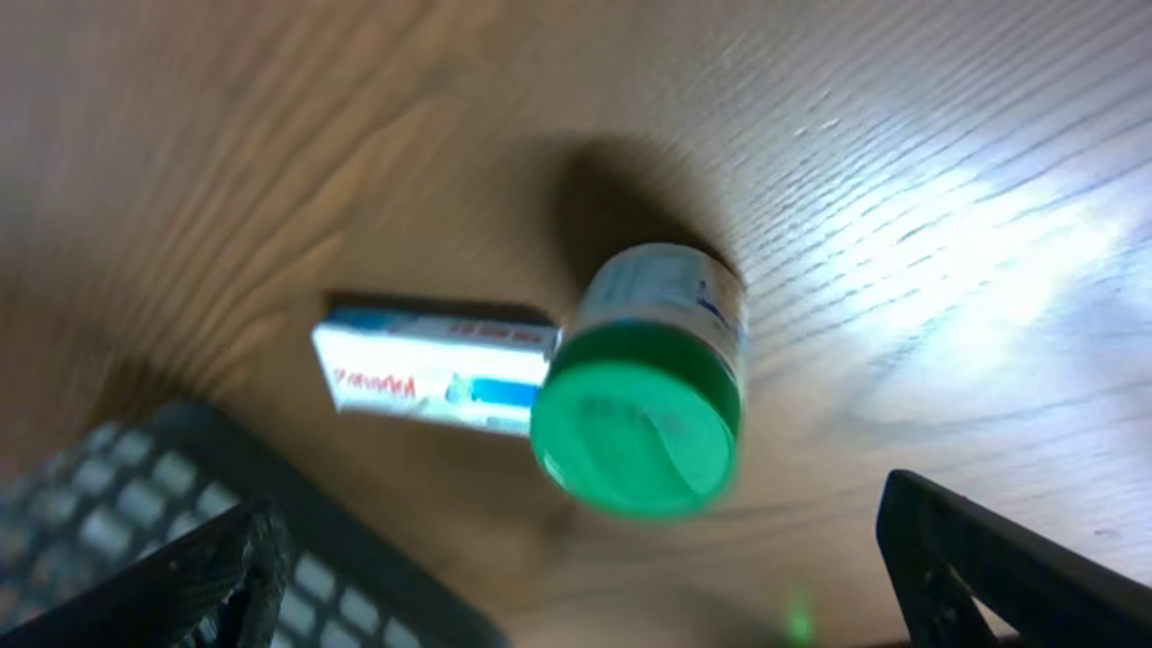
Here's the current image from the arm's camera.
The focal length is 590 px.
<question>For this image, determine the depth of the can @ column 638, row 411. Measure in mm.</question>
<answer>It's 176 mm away.</answer>
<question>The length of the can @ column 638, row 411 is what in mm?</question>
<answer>It's 101 mm long.</answer>
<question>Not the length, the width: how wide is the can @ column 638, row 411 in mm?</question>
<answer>60 mm, roughly.</answer>
